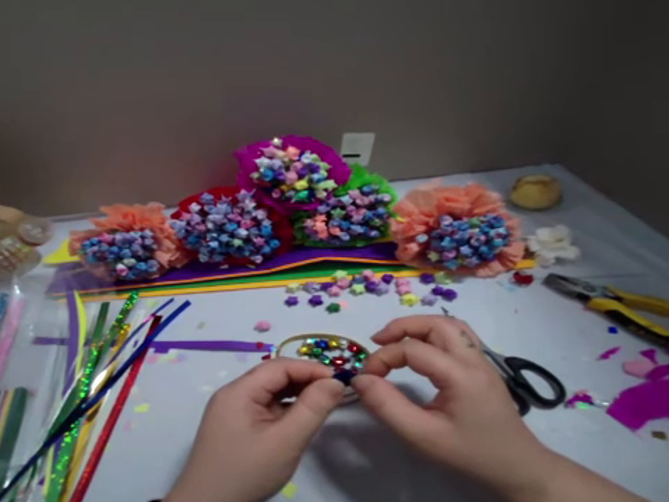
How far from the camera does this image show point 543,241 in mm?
482

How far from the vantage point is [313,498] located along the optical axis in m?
0.290

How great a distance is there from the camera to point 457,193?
0.433 m

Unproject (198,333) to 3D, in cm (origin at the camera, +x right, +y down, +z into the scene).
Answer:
(-13.2, 10.5, 40.9)

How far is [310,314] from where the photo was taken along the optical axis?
1.388 feet

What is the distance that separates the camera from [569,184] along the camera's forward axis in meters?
0.627

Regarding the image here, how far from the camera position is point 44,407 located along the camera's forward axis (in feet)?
1.131

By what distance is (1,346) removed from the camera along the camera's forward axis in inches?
15.33

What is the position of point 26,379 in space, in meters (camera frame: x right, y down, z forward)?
(-0.274, 0.152, 0.366)

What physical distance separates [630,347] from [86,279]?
51.4 cm

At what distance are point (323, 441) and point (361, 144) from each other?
446 millimetres

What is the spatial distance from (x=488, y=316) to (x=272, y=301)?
0.207m

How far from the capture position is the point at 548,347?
0.395 meters

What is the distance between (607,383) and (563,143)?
1.997ft

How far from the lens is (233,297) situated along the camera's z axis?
1.455 ft

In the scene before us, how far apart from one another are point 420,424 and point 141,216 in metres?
0.354

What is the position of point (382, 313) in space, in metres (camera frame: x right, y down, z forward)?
(0.044, 0.079, 0.424)

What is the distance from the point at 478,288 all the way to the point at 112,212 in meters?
0.382
